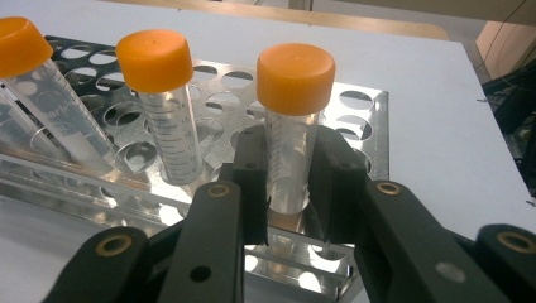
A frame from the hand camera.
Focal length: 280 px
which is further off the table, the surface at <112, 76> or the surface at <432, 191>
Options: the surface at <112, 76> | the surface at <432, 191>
the surface at <112, 76>
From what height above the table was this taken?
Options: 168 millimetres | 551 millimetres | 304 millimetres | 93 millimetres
168 millimetres
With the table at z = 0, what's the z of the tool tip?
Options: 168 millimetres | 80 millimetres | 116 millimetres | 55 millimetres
80 millimetres
